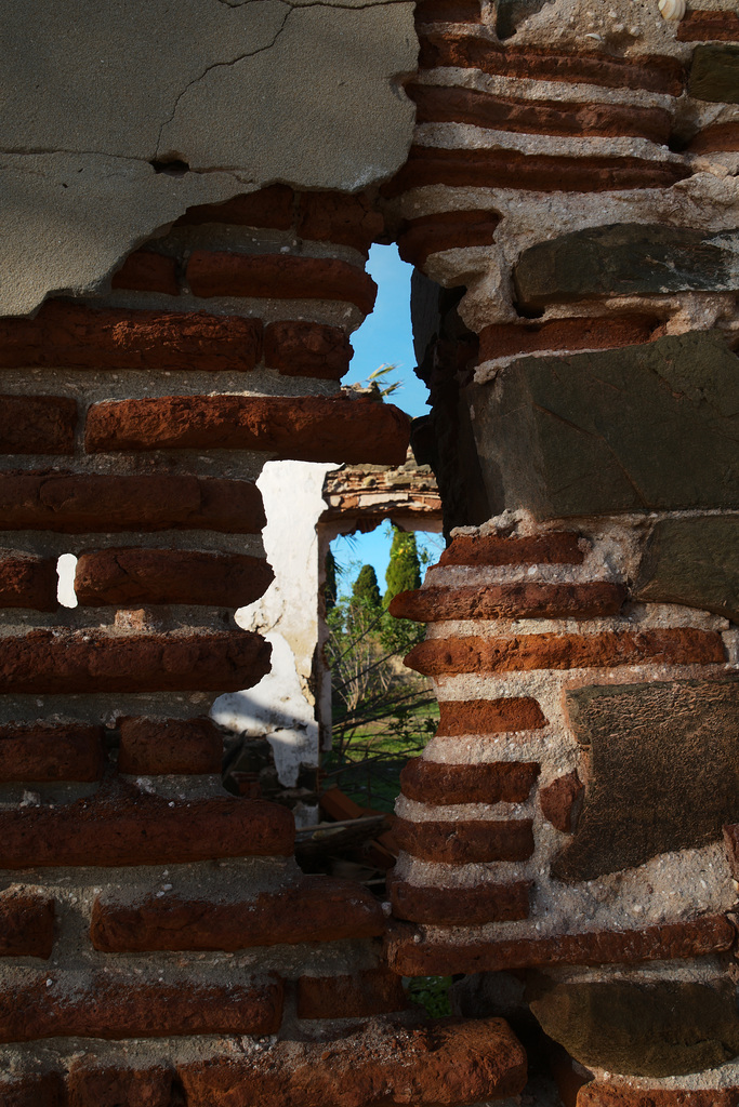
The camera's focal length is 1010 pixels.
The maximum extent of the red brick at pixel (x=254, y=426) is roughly 280 millimeters.
